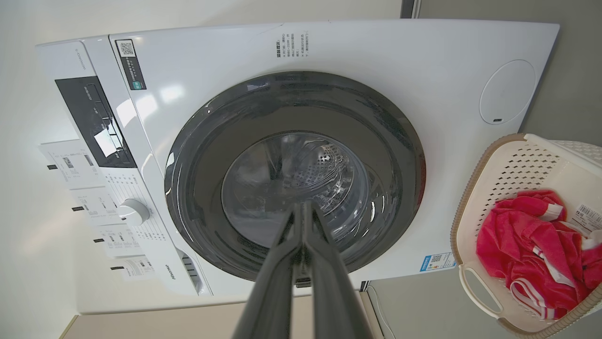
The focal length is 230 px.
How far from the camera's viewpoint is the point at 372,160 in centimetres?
41.5

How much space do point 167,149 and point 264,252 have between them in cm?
30.1

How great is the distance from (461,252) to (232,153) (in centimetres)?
50.3

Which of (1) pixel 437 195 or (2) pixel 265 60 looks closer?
(2) pixel 265 60

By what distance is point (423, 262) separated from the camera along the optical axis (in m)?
0.621

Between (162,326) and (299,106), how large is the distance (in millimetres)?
1350

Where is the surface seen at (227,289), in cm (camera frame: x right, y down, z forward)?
(-19.7, 32.9, 61.7)

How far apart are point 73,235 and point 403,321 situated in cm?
146.4

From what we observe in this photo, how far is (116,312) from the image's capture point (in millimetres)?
1125

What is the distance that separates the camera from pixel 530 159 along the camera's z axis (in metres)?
0.382

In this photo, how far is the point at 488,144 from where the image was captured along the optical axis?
17.29 inches

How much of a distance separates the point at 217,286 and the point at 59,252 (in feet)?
2.536

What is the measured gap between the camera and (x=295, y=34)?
13.01 inches

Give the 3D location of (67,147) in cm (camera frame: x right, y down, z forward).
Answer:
(-67.0, -6.1, 62.8)

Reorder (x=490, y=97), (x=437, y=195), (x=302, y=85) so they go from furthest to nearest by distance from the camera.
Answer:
1. (x=437, y=195)
2. (x=490, y=97)
3. (x=302, y=85)

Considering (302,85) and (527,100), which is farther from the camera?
(527,100)

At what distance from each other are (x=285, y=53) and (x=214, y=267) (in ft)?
1.673

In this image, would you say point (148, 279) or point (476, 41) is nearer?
point (476, 41)

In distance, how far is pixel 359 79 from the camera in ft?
1.181

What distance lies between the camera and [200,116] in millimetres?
330

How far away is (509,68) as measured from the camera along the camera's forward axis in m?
0.366

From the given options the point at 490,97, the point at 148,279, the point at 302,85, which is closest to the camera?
the point at 302,85

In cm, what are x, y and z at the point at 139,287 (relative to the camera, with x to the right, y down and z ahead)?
(-73.5, 54.4, 102.1)
